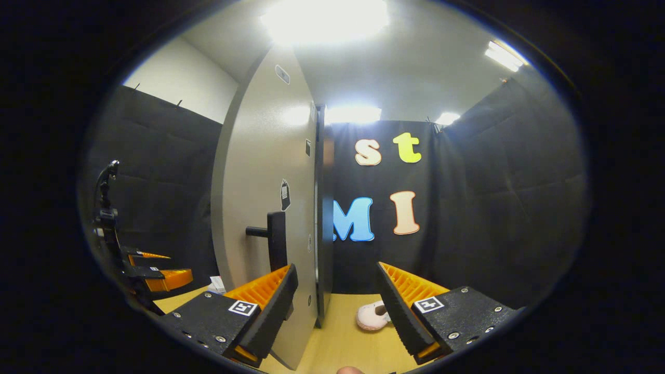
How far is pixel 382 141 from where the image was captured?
1.19 meters

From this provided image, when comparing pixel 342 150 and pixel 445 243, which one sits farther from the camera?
pixel 342 150

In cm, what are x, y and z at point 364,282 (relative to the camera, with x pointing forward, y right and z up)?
(85.6, 18.7, -63.0)

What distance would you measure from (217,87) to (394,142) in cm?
272.6

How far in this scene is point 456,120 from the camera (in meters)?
0.81

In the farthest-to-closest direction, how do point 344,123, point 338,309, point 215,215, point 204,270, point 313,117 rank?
point 344,123 > point 204,270 > point 338,309 > point 313,117 > point 215,215

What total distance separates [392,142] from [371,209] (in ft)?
2.02

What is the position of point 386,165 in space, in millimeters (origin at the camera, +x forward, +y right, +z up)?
(1100, 366, 201)

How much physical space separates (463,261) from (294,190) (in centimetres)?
92.5

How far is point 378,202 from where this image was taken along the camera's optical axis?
1016mm

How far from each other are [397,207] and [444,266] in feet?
1.72

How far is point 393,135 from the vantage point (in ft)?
3.90

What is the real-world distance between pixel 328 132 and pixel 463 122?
933 mm

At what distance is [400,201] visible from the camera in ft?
3.23

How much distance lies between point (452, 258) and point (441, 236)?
0.602 feet

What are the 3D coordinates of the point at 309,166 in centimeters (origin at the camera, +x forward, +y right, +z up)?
(41.2, -6.0, 7.0)

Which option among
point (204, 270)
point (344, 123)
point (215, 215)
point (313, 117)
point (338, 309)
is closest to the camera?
point (215, 215)

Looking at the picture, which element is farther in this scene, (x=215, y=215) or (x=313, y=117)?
(x=313, y=117)

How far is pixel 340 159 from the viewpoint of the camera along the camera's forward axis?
3.873ft

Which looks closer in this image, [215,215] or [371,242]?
[215,215]

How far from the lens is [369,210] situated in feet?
3.31

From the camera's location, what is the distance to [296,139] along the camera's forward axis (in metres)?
0.32

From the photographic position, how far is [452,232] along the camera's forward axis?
745 mm
